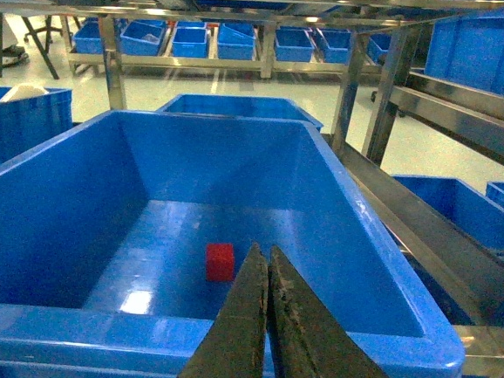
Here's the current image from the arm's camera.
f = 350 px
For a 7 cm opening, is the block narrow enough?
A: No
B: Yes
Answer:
B
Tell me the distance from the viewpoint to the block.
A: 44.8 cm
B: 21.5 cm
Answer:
A
